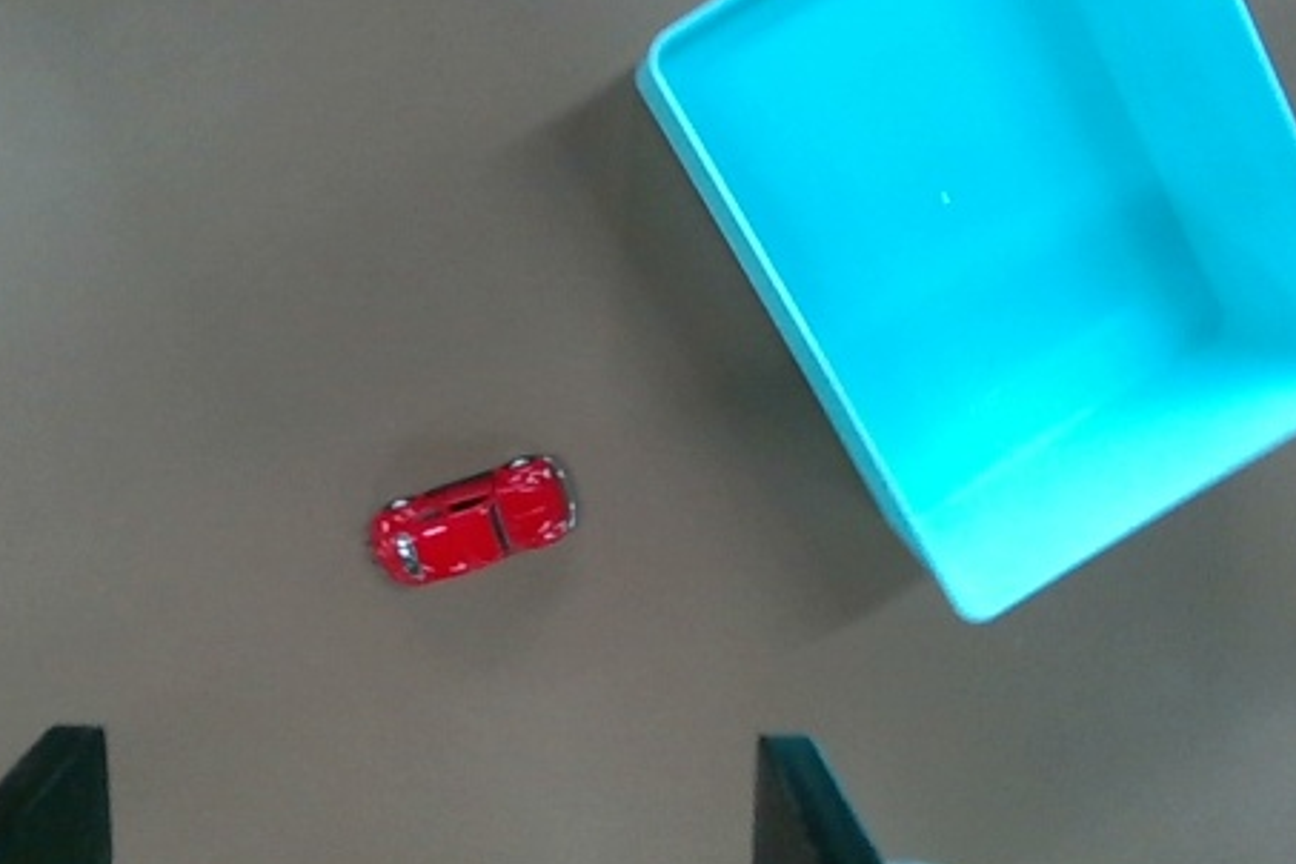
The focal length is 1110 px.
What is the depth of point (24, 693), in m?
0.496
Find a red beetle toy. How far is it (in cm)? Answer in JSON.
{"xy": [436, 536], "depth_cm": 48.4}
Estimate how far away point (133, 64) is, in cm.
47.2
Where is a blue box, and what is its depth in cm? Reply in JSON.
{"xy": [988, 138], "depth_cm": 53.2}
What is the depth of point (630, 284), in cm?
51.1
